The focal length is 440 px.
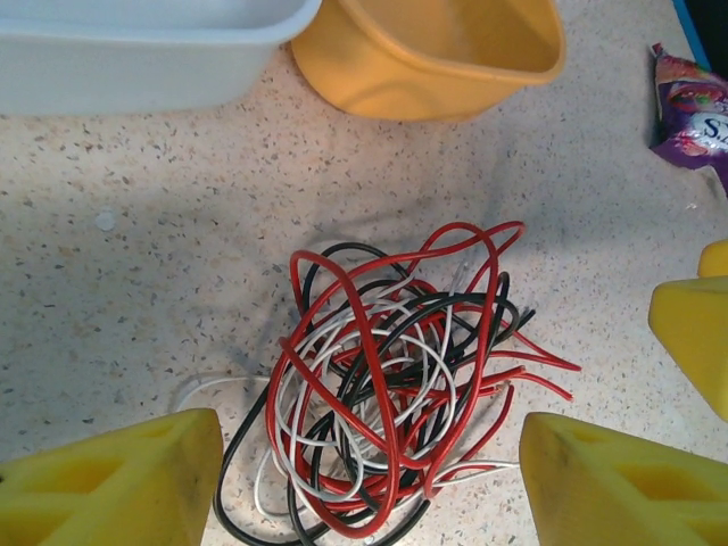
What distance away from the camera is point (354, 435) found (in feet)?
0.63

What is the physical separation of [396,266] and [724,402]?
14.7 centimetres

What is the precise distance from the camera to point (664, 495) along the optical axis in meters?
0.07

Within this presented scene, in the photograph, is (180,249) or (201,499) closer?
(201,499)

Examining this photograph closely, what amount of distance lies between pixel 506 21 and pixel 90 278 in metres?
0.28

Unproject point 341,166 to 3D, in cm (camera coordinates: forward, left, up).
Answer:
(23.9, 1.2, 5.7)

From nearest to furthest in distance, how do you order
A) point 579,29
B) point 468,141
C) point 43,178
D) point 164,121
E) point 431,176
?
point 43,178
point 164,121
point 431,176
point 468,141
point 579,29

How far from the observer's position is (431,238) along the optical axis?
9.87 inches

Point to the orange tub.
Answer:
(432, 57)

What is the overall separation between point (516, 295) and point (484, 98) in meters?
0.12

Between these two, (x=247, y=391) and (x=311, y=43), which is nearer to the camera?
(x=247, y=391)

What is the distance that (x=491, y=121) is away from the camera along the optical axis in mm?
312

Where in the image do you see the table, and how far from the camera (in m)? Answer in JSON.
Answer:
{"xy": [137, 228], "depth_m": 0.181}

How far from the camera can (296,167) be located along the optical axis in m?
0.23

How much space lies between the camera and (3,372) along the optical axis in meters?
0.15

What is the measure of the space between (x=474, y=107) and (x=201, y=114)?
15.0 cm

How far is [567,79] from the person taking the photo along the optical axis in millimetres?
378

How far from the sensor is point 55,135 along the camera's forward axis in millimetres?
175

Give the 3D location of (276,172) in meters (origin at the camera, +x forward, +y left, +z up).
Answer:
(0.219, 0.043, 0.050)
